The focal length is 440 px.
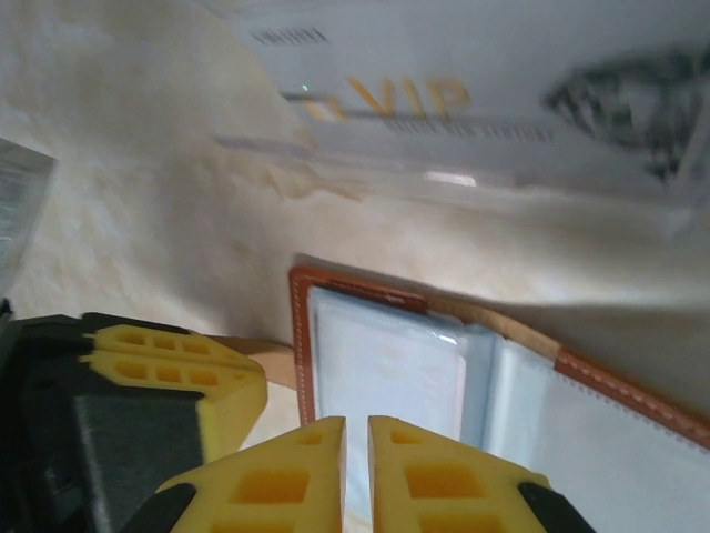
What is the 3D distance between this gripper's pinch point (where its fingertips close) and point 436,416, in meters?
0.052

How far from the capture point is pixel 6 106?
0.273 m

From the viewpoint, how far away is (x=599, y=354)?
11.9 centimetres

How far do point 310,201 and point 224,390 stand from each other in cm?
7.2

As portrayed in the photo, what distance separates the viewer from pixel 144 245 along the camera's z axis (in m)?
0.234

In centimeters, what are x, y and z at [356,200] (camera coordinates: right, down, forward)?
(0.0, -2.4, 14.7)

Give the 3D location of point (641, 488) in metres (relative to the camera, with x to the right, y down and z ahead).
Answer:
(0.076, 0.058, 0.115)

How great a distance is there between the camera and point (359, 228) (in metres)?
0.150

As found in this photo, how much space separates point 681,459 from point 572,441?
24mm

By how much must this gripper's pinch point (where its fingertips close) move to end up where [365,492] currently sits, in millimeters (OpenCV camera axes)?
(4, 53, 80)

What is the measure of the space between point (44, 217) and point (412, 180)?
0.920ft

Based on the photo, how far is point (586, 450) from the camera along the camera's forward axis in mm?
118

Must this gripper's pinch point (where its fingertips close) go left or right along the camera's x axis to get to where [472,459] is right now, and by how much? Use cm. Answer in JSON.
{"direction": "right", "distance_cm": 1.8}

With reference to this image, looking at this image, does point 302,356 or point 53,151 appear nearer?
point 302,356

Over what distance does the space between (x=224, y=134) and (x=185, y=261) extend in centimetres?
7.3

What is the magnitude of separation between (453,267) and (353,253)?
0.123ft

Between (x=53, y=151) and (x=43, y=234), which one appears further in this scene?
(x=43, y=234)

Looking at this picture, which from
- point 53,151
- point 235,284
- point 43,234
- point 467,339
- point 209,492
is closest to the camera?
point 209,492

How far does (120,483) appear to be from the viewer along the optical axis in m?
0.132

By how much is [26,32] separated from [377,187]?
0.748 feet

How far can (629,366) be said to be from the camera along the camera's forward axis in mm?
115

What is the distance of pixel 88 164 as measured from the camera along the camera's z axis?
24.0cm

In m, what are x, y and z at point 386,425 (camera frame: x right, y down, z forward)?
(0.006, 0.029, 0.083)

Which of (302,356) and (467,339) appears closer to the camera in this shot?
(467,339)

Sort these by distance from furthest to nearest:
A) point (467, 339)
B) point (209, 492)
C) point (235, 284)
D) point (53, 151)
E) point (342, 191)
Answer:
point (53, 151), point (235, 284), point (342, 191), point (467, 339), point (209, 492)

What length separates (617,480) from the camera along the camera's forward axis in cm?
11.7

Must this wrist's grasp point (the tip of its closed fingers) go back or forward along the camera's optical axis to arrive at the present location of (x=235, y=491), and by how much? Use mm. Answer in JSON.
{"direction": "back", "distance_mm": 29}
